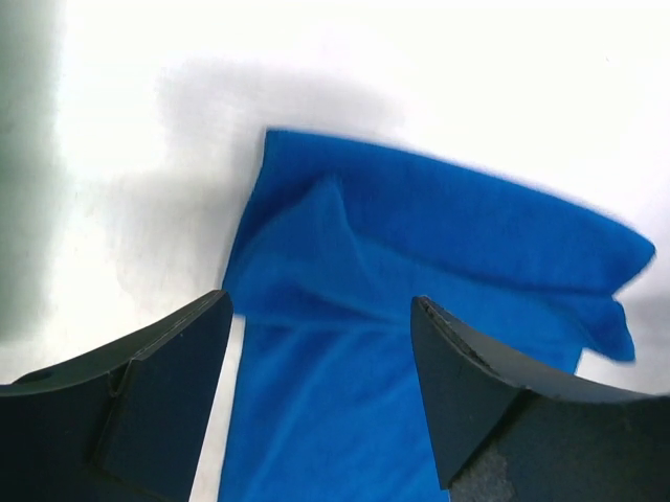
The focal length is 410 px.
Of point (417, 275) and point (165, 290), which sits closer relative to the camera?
point (165, 290)

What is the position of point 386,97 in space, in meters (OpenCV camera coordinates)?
(0.029, -0.086, 0.223)

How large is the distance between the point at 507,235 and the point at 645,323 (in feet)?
0.660

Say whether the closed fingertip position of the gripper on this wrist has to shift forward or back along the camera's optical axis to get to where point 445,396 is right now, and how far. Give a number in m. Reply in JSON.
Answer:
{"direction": "back", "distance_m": 0.047}

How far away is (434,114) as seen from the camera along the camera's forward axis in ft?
0.771

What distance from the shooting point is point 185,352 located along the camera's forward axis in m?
0.106

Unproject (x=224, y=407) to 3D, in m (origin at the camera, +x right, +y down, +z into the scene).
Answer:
(-0.067, 0.093, 0.252)

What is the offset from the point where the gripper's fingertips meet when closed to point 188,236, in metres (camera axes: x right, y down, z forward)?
(-0.070, -0.027, 0.064)

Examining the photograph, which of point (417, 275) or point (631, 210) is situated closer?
point (417, 275)

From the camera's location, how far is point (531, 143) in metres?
0.262

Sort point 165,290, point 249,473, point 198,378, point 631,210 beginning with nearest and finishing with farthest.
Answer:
point 198,378 → point 165,290 → point 249,473 → point 631,210

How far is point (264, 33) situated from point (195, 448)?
0.179 m

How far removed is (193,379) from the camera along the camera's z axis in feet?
0.368

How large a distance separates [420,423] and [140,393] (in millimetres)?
258

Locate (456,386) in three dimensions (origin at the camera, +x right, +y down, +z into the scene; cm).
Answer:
(2.8, 2.9, 9.2)

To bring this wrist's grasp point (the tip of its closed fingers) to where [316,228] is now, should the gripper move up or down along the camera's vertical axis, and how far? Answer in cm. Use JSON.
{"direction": "up", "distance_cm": 3.1}

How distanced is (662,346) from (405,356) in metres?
0.281

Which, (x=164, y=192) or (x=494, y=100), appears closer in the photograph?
(x=164, y=192)

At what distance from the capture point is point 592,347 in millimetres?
303

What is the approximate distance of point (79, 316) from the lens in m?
0.209

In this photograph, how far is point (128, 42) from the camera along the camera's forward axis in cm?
17.9

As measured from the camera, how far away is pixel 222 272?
0.740ft

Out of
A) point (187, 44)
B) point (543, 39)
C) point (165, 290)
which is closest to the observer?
point (187, 44)

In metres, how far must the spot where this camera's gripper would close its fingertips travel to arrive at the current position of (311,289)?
0.073

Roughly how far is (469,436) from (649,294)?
36.2 cm

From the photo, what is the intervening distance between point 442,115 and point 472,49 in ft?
0.128

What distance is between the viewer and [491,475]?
73 mm
